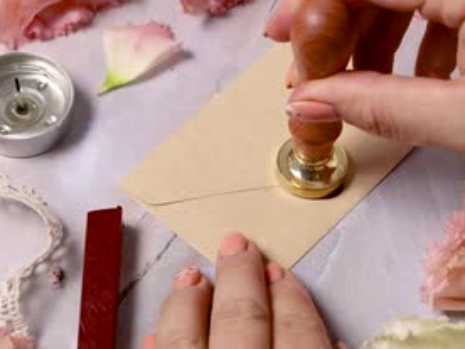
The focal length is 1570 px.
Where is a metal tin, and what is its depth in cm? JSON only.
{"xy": [19, 103], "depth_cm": 56.9}
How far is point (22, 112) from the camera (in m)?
0.57
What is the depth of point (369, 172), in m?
0.57
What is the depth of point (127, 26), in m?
0.59
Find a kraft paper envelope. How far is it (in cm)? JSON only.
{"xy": [243, 171], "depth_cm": 56.4}
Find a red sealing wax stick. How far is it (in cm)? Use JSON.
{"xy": [98, 316], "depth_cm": 52.6}
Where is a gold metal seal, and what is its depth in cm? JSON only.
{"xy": [310, 172], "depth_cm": 55.3}
